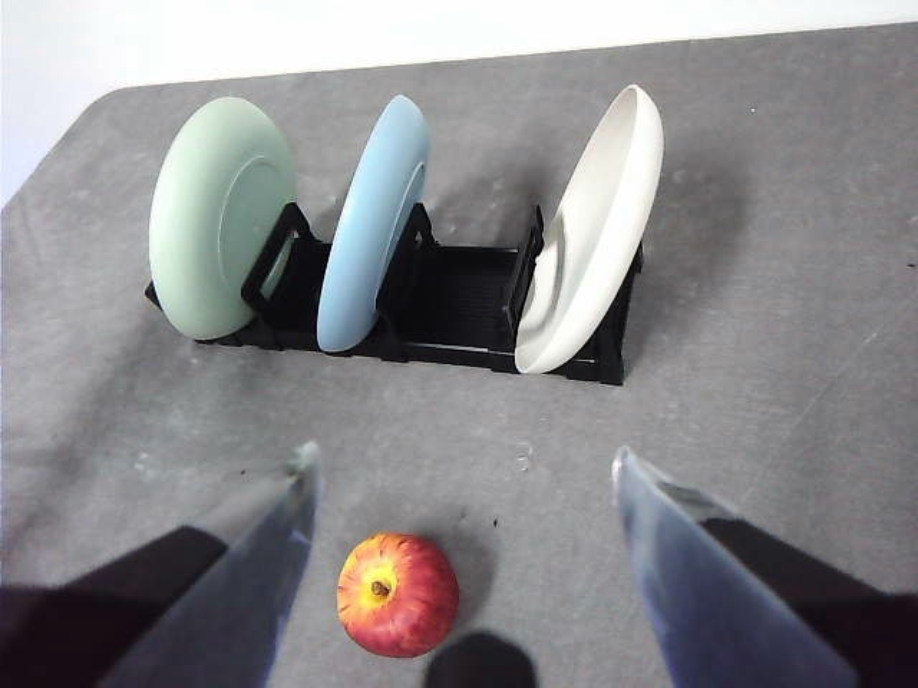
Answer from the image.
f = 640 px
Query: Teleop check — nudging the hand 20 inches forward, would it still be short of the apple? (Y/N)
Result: N
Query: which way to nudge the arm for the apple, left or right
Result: Left
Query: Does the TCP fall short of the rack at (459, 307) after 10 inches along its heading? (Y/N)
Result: Y
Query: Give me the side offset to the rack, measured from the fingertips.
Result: Left by 0.3 inches
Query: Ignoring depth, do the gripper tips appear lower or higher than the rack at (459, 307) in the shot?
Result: Lower
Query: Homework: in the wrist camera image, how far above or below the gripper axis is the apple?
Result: Down by 7.8 inches
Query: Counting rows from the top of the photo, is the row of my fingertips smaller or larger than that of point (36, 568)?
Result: Smaller
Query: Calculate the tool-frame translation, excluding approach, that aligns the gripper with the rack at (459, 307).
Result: Left by 0.3 inches, down by 3.9 inches
